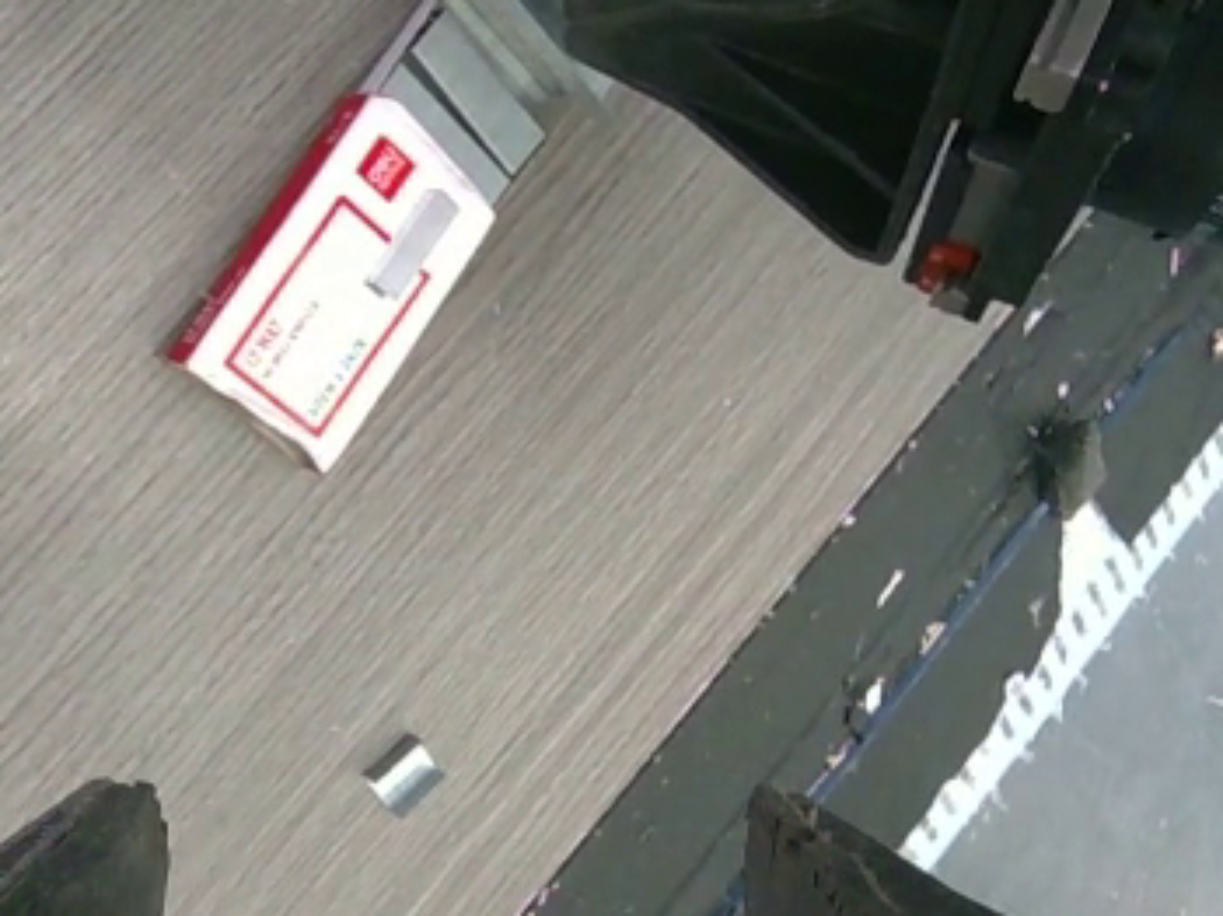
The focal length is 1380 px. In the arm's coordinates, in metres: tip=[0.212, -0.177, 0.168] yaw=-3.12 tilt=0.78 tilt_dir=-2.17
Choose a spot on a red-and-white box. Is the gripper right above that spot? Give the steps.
Red-and-white box: at (340, 277)
Spot straight below the gripper: (69, 559)
Offset right in the image: about 0.056 m
Offset up in the image: about 0.055 m
Image right, in the arm's axes = (cos(yaw), sin(yaw)) = (cos(-3.12), sin(-3.12)) = (-1.000, -0.022)
Image up, in the arm's axes = (-sin(yaw), cos(yaw)) = (0.022, -1.000)
Move = offset right * image right + offset up * image up = 0.056 * (-1.000, -0.022) + 0.055 * (0.022, -1.000) = (-0.055, -0.056) m
Goal = tip + move = (0.212, -0.177) + (-0.055, -0.056) = (0.157, -0.233) m
Distance to move = sqrt((-0.055)^2 + (-0.056)^2) = 0.078 m
Lined up (within 0.02 m)? 0.078 >= 0.02, so no
